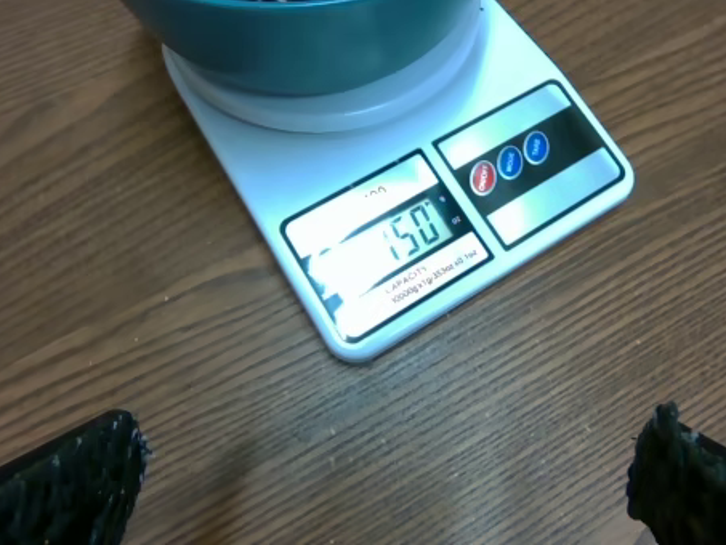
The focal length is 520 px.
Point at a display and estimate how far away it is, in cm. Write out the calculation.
Pixel: (395, 231)
Endpoints: (313, 286), (457, 203)
Apparent span = √((457 − 313)² + (286 − 203)²) = 166 px
Real span ≈ 6.7 cm
Distance = focal length × real span ÷ apparent span = 520 × 6.7 ÷ 166 = 21.0 cm
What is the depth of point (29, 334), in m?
0.206
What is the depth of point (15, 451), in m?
0.190
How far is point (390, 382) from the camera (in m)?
0.205
